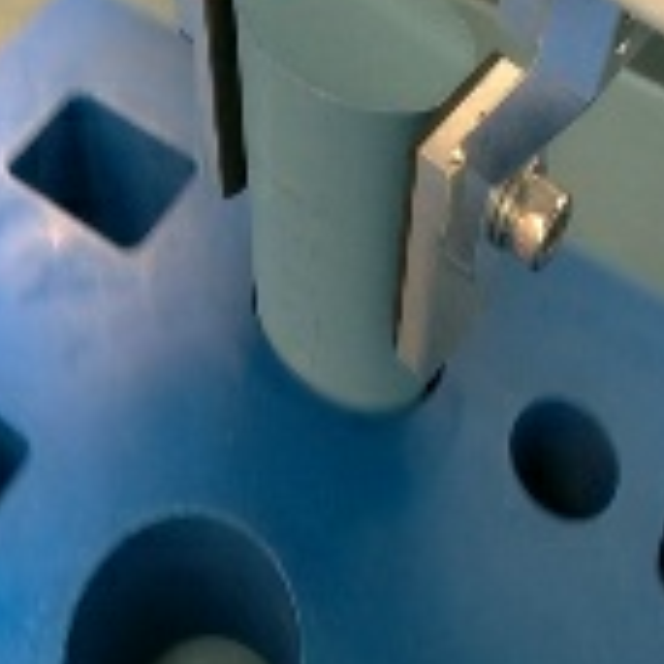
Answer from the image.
Q: Kindly provide the distance between the spot at pixel 109,152 and the spot at pixel 428,424. (in m) Number only.
A: 0.111
Q: Depth check: which is nearer the camera, the spot at pixel 109,152 or the spot at pixel 627,632?
A: spot at pixel 627,632
Q: Depth to the spot at pixel 428,424, please. (in m) Number only.
A: 0.160
Q: Please identify which of the spot at pixel 370,235 and the spot at pixel 584,390 is nearest the camera.
A: spot at pixel 370,235
Q: the spot at pixel 390,545 further than 0.2 m from cam
A: no
Q: From the spot at pixel 370,235, how far is the spot at pixel 390,545 (m)? Number only.
A: 0.047
Q: distance from camera to the spot at pixel 433,395 (m)? Number only.
A: 0.164
